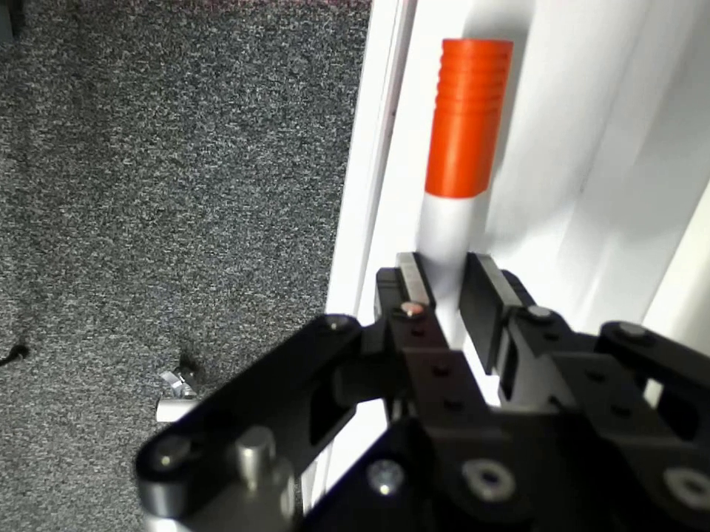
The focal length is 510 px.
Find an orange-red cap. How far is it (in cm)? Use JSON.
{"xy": [475, 60], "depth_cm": 14.1}
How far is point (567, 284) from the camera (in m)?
0.190
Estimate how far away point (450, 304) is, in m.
0.176
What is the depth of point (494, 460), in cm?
7.5
